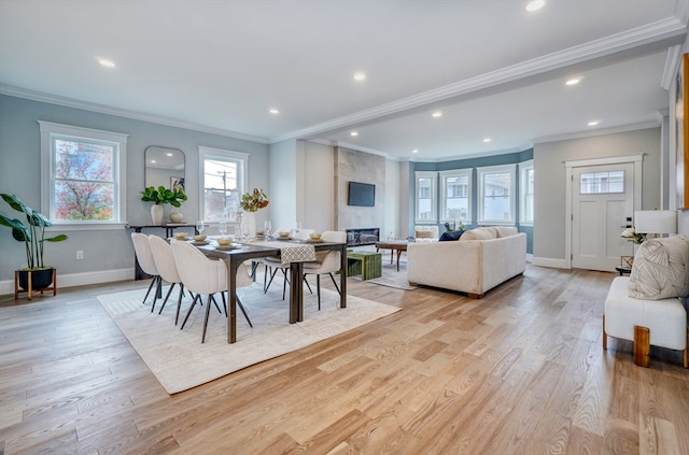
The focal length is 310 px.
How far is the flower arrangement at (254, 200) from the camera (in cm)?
364.8
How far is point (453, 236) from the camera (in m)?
4.633
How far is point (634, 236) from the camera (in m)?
4.188
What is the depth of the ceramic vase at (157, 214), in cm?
515.6
